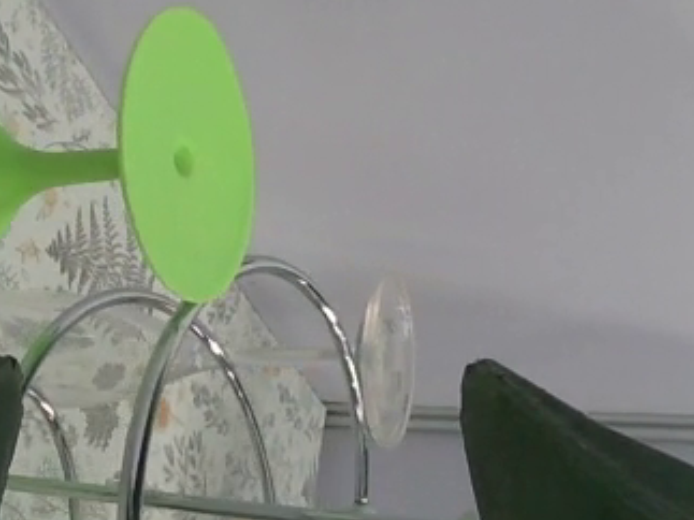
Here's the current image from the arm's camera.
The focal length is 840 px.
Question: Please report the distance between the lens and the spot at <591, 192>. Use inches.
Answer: It's roughly 27.2 in from the lens.

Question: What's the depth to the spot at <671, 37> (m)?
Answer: Roughly 0.539 m.

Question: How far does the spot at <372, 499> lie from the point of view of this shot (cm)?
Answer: The camera is 114.1 cm from the spot at <372, 499>.

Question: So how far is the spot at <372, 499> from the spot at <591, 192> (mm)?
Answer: Around 610 mm.

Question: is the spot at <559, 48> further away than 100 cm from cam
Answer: No.

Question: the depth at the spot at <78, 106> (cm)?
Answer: Approximately 58.9 cm.

